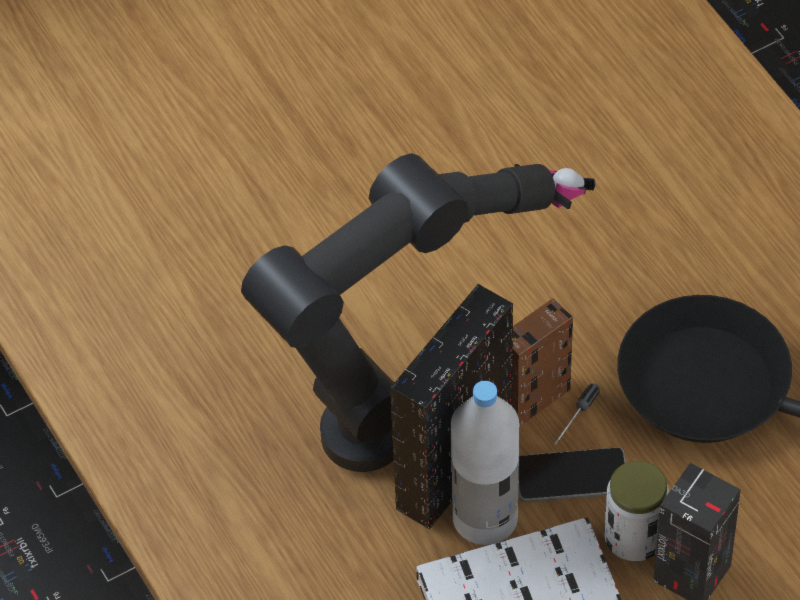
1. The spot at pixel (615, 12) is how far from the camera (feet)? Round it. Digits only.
15
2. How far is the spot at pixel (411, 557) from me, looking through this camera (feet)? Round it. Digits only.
14
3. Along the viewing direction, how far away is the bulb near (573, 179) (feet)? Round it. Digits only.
14
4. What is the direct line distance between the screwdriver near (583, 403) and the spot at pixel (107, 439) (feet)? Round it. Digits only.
2
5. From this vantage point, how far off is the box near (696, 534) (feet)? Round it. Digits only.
13
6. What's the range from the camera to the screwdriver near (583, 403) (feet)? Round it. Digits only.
14
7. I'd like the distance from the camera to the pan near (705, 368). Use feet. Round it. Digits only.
14
